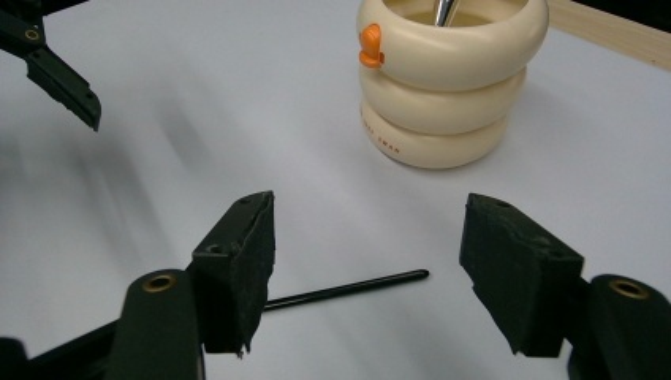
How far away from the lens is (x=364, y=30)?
0.18 meters

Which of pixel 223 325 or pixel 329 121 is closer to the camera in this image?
pixel 223 325

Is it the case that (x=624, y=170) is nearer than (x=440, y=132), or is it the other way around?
(x=440, y=132)

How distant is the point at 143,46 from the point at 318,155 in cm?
26.6

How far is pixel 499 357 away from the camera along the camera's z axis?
16.7 cm

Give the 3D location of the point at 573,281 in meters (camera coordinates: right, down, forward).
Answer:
(0.047, 0.018, 0.067)

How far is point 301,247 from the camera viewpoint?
214mm

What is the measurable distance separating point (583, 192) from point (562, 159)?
0.03 m

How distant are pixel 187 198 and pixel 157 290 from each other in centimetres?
19.8

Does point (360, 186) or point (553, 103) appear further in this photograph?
point (553, 103)

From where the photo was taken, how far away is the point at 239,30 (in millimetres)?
374

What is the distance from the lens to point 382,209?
0.731 ft

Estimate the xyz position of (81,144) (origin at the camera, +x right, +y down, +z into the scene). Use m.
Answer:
(-0.218, -0.039, 0.294)

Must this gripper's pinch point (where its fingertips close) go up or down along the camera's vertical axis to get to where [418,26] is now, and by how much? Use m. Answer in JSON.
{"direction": "up", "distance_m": 0.087}

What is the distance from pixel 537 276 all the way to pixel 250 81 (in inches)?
11.88

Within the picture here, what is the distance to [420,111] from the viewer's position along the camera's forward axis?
0.633ft

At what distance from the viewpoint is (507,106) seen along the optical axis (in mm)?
198

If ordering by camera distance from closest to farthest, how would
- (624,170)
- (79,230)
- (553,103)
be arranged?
(624,170) < (79,230) < (553,103)

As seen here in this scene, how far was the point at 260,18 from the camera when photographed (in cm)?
38.5

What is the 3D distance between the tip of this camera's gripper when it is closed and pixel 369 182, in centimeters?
12.5

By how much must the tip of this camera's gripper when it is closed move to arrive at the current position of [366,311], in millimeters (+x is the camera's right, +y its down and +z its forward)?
(8, 59, 75)

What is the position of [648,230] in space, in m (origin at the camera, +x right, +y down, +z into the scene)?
(0.180, 0.023, 0.197)

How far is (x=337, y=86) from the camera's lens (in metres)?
0.30

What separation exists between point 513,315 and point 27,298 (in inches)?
10.83

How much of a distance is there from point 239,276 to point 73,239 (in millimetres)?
235

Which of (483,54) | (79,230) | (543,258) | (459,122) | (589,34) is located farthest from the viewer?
(589,34)

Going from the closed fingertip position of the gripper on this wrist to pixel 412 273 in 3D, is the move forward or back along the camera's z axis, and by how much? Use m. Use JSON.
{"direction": "forward", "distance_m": 0.080}
